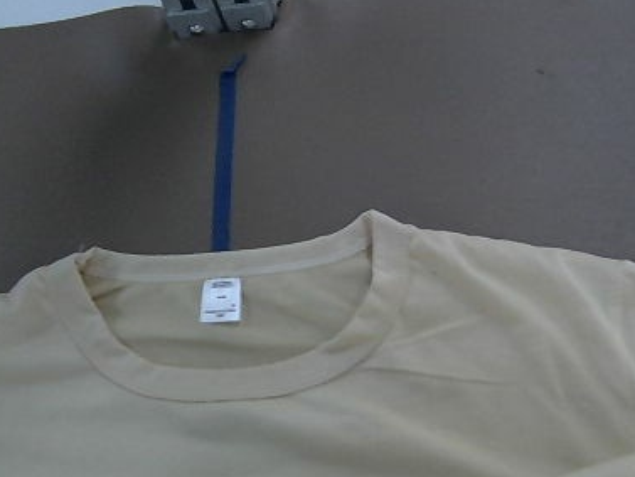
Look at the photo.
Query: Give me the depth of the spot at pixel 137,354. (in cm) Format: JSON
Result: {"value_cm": 41.0}
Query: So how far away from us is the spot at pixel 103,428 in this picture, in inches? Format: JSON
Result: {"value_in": 15.6}
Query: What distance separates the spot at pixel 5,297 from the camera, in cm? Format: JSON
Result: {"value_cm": 43.4}
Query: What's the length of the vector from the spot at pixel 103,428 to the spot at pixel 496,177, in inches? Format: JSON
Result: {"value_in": 9.5}
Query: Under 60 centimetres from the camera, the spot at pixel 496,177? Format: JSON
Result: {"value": true}
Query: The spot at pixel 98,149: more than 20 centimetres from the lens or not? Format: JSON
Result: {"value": true}
